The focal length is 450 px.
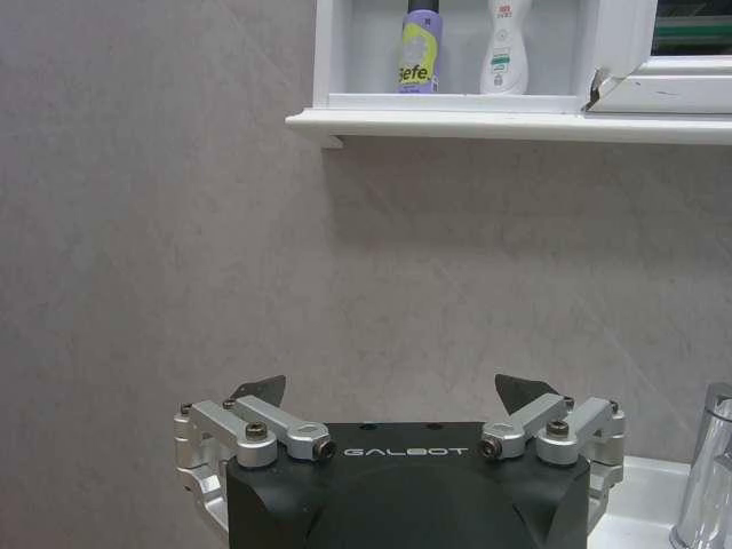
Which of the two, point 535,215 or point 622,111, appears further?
point 535,215

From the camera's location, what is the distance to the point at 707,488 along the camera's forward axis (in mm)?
453

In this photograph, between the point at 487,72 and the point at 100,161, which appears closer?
the point at 487,72

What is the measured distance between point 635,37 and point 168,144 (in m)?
0.551

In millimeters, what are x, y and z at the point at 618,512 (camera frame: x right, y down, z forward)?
(293, 276, 519)

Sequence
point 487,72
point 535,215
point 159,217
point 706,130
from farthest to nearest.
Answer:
point 159,217 → point 535,215 → point 487,72 → point 706,130

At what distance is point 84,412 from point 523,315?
663 millimetres

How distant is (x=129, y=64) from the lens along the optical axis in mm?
593

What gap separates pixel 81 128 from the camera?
61.6 cm

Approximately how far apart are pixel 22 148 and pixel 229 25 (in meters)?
0.359

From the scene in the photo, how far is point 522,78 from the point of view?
443mm

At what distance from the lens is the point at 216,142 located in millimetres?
586

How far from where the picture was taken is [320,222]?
57.5 cm

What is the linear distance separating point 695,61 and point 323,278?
0.443m

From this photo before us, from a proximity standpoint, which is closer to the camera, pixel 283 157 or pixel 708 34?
pixel 708 34

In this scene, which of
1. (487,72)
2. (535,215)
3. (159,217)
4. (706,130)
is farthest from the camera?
(159,217)

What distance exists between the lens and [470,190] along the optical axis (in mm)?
538

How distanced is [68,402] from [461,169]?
677 mm

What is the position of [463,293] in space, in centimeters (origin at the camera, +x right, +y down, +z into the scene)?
(11.7, 1.7, 55.5)

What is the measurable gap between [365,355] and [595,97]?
0.387m

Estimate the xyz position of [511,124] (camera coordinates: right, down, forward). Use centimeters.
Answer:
(13.3, -14.6, 41.4)

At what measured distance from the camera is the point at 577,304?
0.533 meters

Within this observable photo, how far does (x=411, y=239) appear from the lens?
558 mm
